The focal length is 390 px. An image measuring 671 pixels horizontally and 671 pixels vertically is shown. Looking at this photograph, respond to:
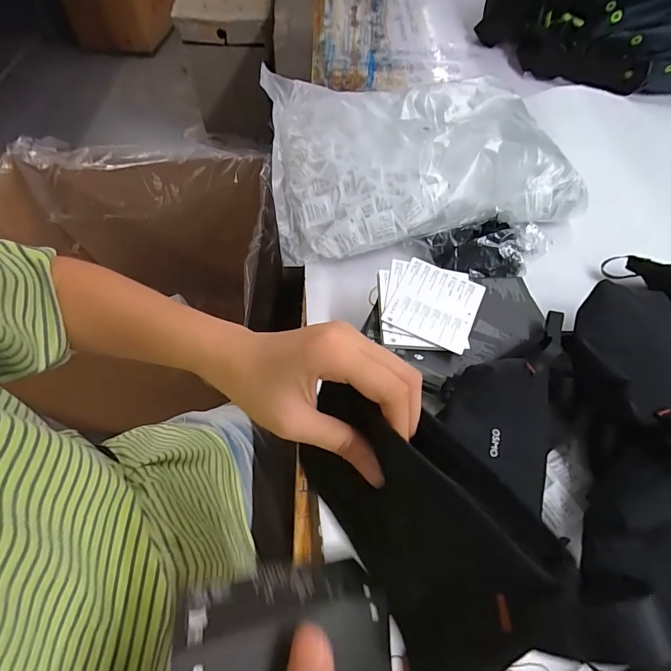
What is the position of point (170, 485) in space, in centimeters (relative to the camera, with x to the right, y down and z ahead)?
(-15.1, 13.7, 35.8)

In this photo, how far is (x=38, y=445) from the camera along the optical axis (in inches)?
9.09

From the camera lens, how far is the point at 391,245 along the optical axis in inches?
22.15

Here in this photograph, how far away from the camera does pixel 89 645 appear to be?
0.23m

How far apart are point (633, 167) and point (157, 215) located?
123.3cm

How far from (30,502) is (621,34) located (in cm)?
126.0

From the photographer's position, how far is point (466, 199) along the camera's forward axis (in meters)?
0.55

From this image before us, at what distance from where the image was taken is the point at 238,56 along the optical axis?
1.91 m

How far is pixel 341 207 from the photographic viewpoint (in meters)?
0.55

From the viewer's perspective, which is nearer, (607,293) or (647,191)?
(607,293)

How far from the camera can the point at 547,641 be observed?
14.5 centimetres

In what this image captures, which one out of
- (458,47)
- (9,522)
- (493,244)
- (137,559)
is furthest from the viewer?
(458,47)

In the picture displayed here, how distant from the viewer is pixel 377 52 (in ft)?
3.21

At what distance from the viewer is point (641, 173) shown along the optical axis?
1.05m

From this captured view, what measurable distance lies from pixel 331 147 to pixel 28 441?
19.64 inches

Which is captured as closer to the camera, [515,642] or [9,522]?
[515,642]

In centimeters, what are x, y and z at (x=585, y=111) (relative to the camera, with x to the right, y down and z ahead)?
(57.9, -51.9, 90.6)

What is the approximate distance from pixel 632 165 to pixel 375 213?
3.058ft

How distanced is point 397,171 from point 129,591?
543mm

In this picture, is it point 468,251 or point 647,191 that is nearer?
point 468,251

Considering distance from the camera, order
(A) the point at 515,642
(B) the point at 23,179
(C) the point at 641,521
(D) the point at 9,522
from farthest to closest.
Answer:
1. (B) the point at 23,179
2. (C) the point at 641,521
3. (D) the point at 9,522
4. (A) the point at 515,642

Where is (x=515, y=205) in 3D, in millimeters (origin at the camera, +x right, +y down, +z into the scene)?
(261, -188, 568)

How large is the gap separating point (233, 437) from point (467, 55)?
1.09 meters
